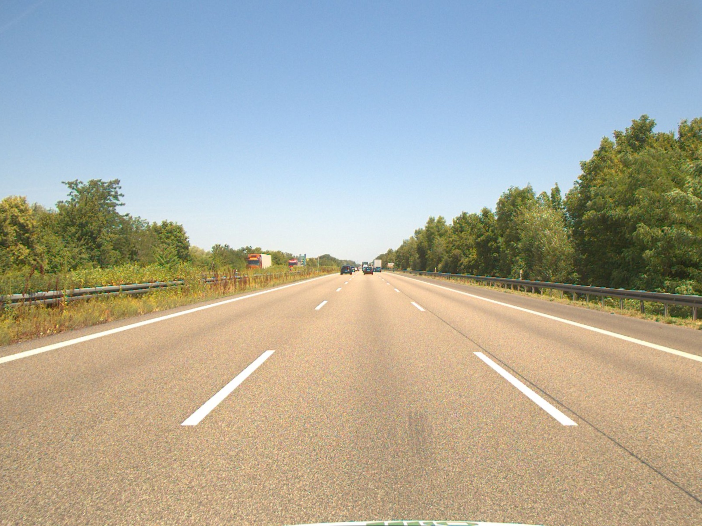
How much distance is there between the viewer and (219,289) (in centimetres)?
3728

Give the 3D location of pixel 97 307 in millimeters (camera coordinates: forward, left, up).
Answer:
(19293, 6756, -1146)

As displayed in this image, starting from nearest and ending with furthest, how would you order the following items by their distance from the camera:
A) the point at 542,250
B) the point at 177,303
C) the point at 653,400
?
the point at 653,400, the point at 177,303, the point at 542,250

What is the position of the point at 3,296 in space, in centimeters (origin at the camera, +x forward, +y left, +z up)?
(1617, 773, -72)

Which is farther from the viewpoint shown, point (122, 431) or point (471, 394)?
point (471, 394)

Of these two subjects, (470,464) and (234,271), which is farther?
(234,271)

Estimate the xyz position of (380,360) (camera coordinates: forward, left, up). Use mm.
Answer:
(11705, -491, -1537)

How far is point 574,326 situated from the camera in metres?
18.7

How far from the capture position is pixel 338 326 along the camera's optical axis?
18.5 meters

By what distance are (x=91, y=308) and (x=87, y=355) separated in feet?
25.1

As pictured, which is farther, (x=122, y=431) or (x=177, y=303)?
(x=177, y=303)

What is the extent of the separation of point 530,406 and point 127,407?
4422mm

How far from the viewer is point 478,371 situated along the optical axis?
10591 mm

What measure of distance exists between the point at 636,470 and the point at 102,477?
4.01 metres

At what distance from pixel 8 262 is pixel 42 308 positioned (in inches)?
2127

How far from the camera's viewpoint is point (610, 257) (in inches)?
1509

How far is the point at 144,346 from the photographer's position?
13.5 m

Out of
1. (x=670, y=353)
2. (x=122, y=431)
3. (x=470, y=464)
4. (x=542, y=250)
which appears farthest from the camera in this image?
(x=542, y=250)

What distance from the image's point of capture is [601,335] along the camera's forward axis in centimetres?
1639

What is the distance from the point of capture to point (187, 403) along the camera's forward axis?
803 cm

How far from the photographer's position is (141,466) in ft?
18.1

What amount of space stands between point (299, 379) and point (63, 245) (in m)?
78.5

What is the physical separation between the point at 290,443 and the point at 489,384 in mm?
3889
